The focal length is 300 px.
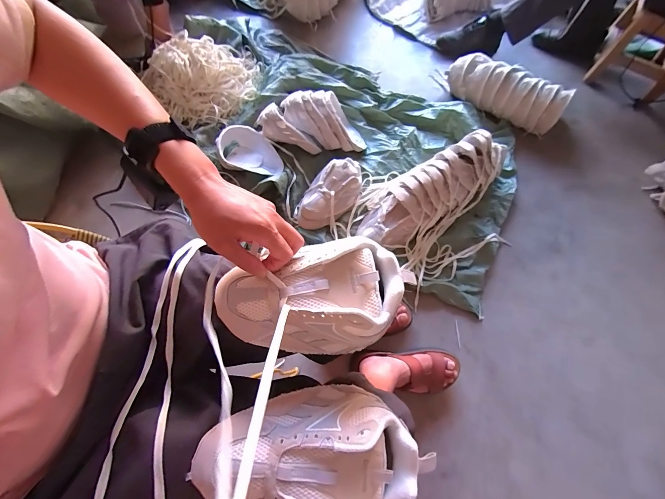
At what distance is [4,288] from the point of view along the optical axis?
24.7cm

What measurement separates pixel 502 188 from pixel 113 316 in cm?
109.3

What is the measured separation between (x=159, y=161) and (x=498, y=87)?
3.827ft

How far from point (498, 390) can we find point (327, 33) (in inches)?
57.40

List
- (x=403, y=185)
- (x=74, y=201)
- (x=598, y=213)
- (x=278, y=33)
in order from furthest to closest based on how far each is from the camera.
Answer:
(x=278, y=33), (x=598, y=213), (x=74, y=201), (x=403, y=185)

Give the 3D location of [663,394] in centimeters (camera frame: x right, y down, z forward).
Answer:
(90.2, 39.5, 82.0)

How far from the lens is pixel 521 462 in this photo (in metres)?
0.725

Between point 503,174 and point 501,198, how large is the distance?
93 millimetres

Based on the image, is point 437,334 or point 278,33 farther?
point 278,33

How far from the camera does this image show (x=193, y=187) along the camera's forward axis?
12.69 inches

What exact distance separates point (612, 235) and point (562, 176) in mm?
254

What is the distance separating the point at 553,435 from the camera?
762 millimetres

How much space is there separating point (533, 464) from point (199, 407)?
0.814 metres

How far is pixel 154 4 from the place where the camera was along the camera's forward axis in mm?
944

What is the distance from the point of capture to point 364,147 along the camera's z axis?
1.039 meters

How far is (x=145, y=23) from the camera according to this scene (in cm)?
100.6

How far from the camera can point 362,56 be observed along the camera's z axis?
1247mm

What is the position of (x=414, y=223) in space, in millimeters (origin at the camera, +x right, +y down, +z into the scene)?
(242, -77, 893)

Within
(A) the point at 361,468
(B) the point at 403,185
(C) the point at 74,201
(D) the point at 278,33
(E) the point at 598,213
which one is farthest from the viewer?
(D) the point at 278,33

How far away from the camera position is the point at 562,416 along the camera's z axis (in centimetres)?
78.2

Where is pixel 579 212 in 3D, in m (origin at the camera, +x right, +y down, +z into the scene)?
(0.848, -0.129, 1.035)

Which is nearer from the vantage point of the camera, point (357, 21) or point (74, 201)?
point (74, 201)
